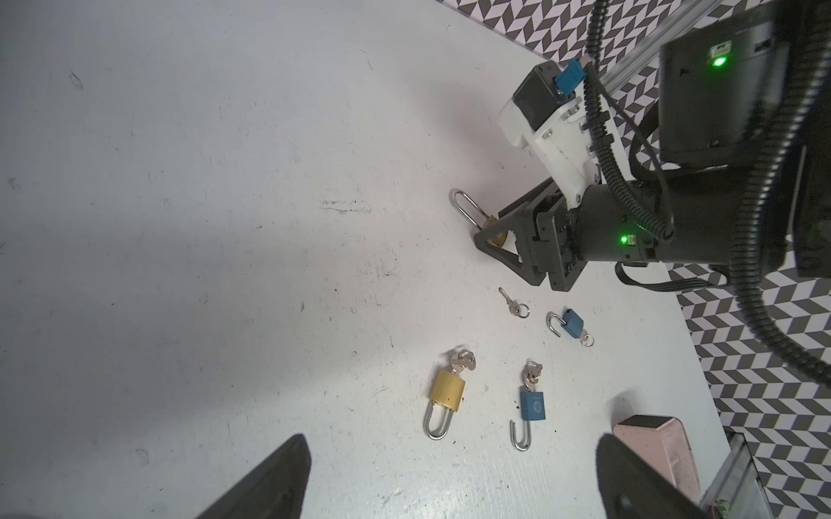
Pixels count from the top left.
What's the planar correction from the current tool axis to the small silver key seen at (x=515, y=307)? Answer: Right 7.4 cm; down 7.0 cm.
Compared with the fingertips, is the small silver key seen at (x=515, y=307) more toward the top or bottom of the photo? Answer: Top.
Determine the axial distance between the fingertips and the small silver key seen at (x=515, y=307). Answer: 20.3 cm.
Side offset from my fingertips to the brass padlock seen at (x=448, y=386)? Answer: Right 0.2 cm.
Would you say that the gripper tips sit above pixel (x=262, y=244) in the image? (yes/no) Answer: No.
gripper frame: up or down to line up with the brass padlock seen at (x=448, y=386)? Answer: Down.
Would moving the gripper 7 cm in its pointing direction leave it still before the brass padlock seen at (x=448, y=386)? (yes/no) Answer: Yes.
